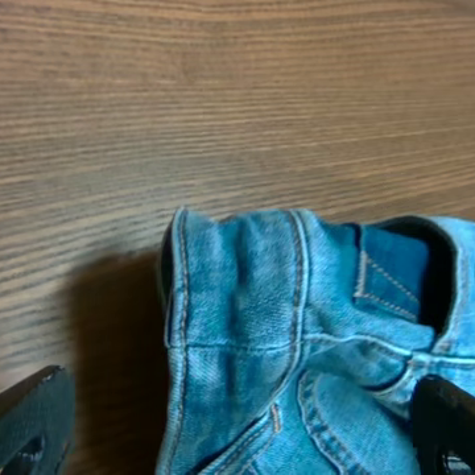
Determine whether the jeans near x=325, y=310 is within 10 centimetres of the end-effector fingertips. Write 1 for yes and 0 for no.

1

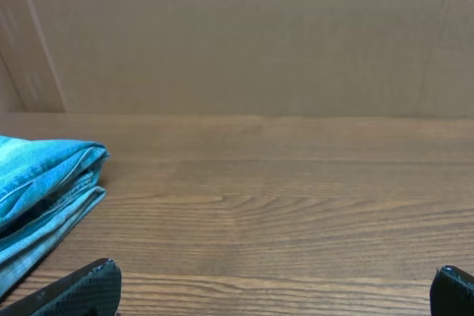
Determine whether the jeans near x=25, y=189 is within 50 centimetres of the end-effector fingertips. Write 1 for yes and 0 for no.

1

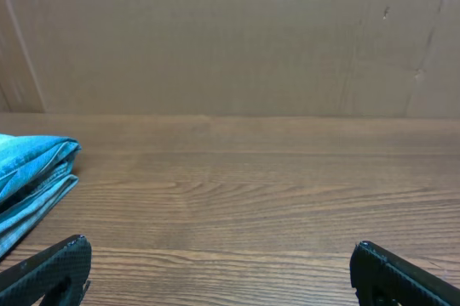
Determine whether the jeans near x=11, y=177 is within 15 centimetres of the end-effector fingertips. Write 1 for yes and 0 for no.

0

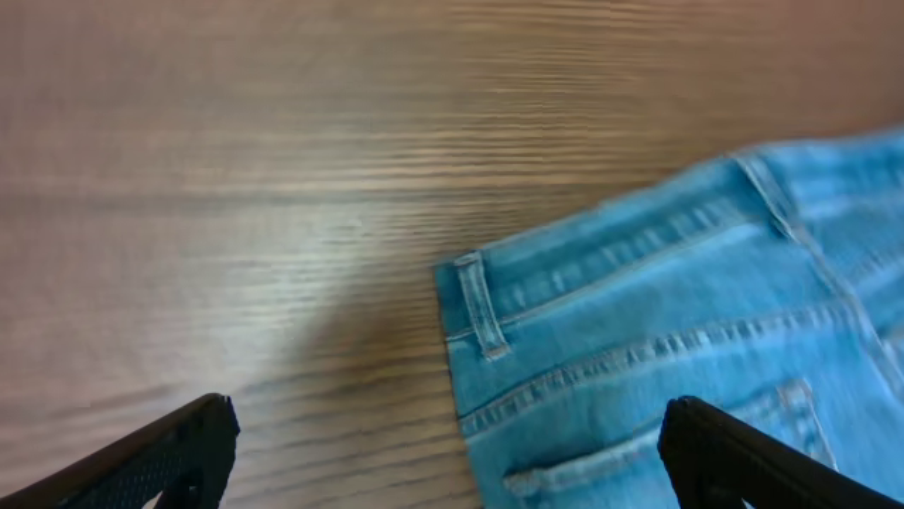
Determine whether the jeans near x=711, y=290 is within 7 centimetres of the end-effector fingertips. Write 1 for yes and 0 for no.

0

